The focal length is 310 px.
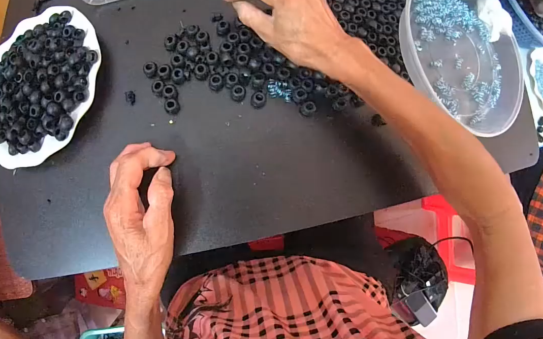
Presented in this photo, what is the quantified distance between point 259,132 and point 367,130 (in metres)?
0.13

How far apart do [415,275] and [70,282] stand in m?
1.03

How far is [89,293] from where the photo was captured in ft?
2.74

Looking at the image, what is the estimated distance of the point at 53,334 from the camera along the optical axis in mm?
597

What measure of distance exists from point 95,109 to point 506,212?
416 mm

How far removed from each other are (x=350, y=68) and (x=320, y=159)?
112 millimetres

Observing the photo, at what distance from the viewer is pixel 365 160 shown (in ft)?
1.14

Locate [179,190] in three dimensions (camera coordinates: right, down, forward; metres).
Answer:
(-0.093, 0.020, 0.308)

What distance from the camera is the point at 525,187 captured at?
62.9 centimetres

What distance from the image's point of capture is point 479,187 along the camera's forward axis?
232 millimetres

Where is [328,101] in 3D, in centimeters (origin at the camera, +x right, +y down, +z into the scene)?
(5.9, -7.3, 32.5)

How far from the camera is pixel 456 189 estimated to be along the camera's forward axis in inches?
9.76

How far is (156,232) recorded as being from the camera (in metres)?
0.24

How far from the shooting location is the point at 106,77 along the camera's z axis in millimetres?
298

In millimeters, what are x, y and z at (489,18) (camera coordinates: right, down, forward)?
(328, -243, 357)

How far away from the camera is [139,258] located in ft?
0.79
